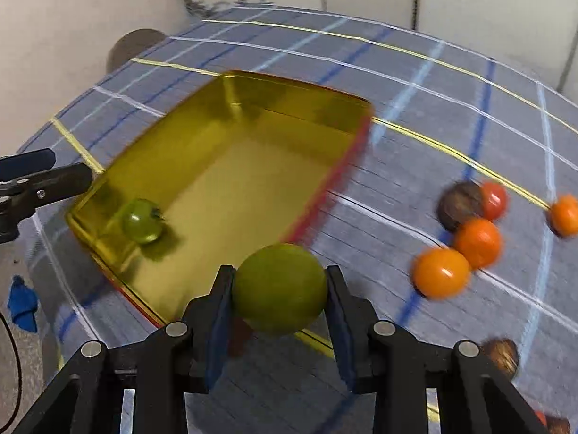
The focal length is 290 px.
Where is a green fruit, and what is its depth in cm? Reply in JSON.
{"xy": [281, 282], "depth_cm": 10.1}
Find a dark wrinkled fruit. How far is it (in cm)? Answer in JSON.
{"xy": [459, 203], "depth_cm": 18.9}
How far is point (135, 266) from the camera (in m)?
0.216
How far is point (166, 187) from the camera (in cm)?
26.6
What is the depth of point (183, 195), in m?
0.257
